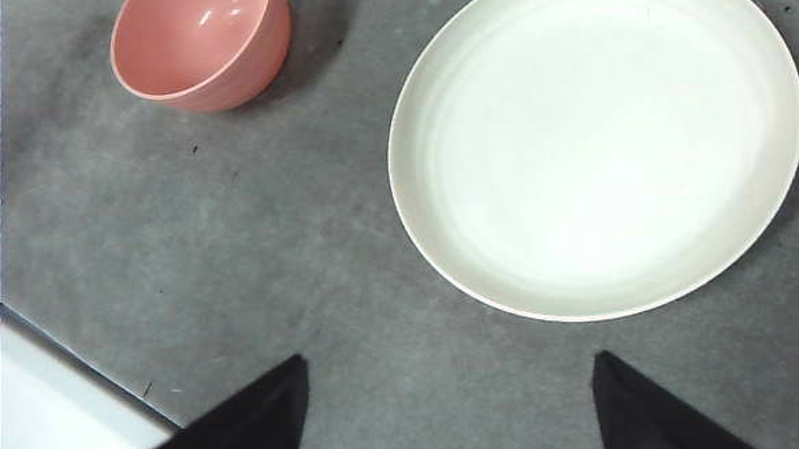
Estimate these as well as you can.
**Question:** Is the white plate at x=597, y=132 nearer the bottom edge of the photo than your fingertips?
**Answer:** No

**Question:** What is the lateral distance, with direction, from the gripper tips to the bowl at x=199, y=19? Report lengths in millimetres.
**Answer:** 171 mm left

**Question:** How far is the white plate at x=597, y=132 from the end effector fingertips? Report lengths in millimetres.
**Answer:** About 228 mm

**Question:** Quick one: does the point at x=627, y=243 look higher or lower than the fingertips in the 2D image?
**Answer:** Higher

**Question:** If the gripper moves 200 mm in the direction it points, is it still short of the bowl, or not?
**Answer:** Yes

